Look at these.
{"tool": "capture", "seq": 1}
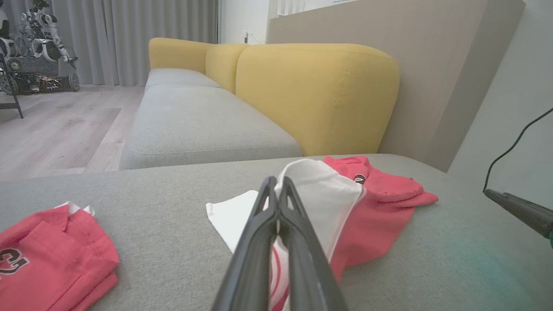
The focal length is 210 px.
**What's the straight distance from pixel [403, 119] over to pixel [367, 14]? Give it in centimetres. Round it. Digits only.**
49

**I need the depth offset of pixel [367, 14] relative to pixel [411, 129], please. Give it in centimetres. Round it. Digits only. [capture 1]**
12

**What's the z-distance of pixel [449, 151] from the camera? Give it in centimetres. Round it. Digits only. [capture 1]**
80

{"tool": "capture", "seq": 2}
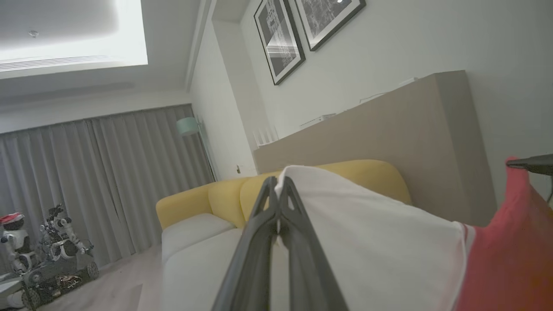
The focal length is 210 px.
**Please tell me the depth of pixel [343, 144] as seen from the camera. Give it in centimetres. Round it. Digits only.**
100

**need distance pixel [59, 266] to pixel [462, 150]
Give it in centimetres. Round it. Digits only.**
356

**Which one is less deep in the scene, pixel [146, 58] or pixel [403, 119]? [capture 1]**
pixel [403, 119]

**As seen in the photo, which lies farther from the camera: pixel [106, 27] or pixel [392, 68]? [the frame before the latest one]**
pixel [106, 27]

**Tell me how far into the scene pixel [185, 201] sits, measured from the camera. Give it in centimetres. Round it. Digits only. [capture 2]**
259

